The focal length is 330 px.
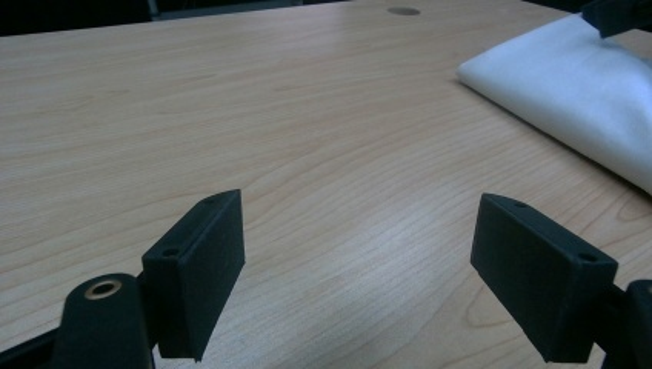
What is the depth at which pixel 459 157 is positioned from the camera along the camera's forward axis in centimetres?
21.5

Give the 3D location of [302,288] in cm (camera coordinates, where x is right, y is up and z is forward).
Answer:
(-1.0, -4.3, 14.0)

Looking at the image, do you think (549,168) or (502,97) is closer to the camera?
(549,168)

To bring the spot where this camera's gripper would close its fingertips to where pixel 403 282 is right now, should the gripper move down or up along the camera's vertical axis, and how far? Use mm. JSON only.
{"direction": "down", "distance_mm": 34}

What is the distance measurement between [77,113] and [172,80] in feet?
0.25

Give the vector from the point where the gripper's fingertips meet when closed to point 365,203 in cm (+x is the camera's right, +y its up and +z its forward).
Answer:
(1.1, -0.3, 6.7)

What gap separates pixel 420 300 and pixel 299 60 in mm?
269

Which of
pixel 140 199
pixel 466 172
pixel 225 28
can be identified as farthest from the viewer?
pixel 225 28

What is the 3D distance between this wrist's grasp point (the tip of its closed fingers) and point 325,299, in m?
0.05

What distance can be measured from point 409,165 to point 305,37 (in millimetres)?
254

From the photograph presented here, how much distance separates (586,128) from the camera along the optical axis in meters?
0.21

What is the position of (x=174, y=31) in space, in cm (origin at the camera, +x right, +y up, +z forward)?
(-17.9, 18.2, 39.2)

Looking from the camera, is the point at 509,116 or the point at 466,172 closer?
the point at 466,172

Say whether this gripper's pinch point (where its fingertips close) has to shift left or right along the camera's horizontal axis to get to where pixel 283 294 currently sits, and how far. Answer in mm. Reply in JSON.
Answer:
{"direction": "left", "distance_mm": 27}

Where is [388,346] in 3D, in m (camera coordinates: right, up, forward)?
(0.023, -0.060, 0.123)

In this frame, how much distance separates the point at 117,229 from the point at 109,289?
11.7 centimetres

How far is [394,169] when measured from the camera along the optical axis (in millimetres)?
203

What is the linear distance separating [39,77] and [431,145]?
331 mm

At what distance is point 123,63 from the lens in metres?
0.31

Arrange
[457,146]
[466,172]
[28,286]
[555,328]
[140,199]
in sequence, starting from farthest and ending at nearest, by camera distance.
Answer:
[457,146], [466,172], [140,199], [28,286], [555,328]

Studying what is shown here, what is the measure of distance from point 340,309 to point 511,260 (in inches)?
2.86

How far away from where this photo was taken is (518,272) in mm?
79

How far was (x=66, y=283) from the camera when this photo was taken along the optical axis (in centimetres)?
13.8

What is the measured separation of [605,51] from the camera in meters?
0.23

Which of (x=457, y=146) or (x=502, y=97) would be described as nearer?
(x=457, y=146)

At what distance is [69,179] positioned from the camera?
188mm

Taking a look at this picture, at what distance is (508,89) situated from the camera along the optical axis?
25.5cm
